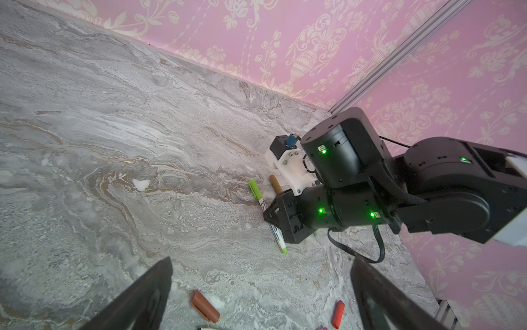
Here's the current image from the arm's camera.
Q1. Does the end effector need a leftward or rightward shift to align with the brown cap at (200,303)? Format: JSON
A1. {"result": "left"}

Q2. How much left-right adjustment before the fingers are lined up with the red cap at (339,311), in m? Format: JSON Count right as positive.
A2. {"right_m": 0.140}

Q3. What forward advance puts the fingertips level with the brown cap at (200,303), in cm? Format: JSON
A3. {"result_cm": 6.7}

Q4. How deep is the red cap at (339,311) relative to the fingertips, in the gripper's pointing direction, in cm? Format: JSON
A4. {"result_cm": 12.0}

